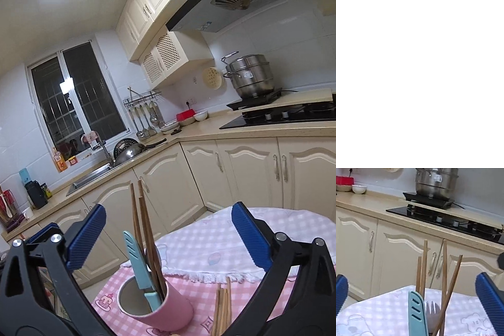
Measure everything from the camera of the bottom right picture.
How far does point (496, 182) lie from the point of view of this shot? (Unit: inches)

around 45.8 inches

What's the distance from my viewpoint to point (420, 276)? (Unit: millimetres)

around 223 millimetres

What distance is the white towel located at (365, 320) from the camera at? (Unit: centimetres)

around 34.7 centimetres

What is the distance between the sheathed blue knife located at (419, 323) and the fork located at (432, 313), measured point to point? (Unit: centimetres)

around 2.5 centimetres

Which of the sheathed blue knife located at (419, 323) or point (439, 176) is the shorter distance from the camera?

the sheathed blue knife located at (419, 323)

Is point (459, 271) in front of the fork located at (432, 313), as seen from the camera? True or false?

false

